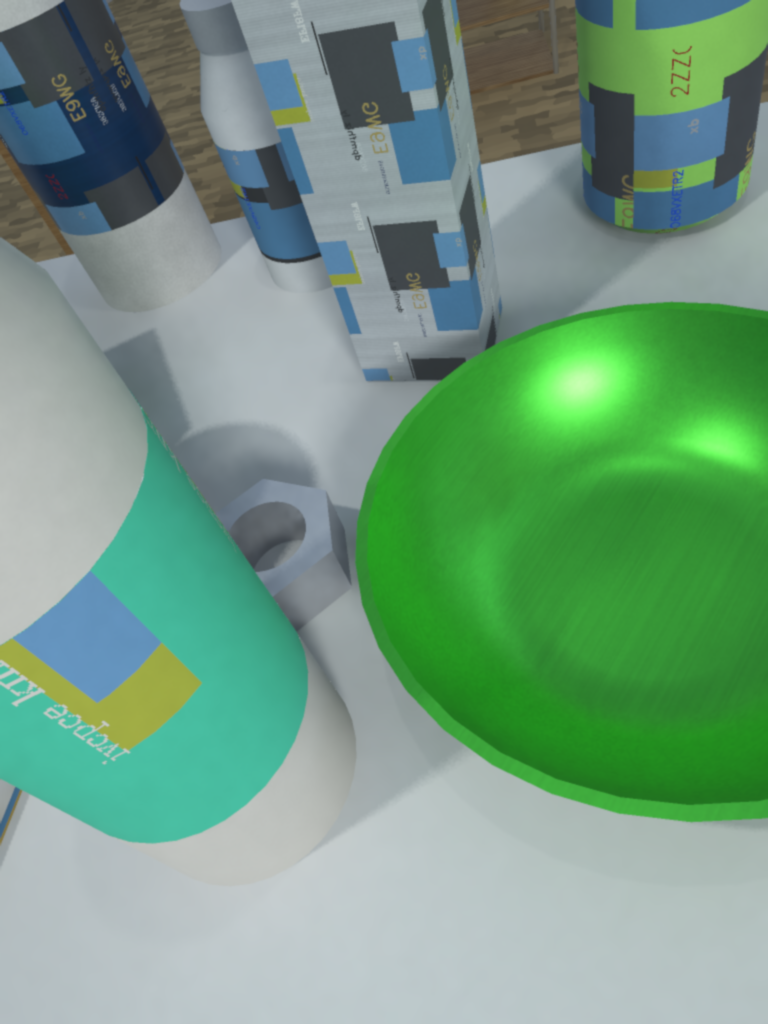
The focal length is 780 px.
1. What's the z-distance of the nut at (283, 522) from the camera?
~24.0 cm
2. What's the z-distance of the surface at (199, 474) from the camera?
~27.6 cm
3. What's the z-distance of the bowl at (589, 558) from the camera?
~21.3 cm
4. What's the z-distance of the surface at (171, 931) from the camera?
~18.5 cm
